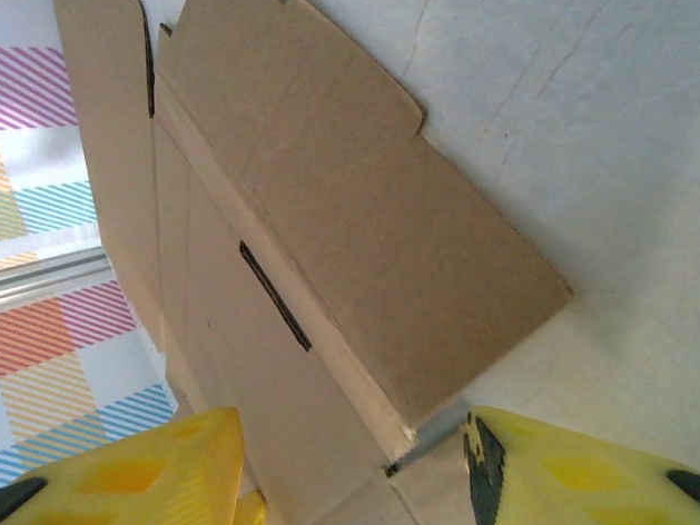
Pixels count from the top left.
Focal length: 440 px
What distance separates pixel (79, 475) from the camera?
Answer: about 6.4 cm
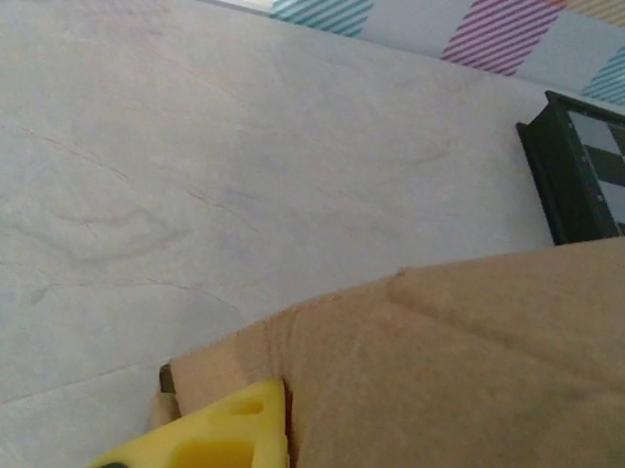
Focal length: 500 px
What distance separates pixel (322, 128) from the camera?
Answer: about 37.6 cm
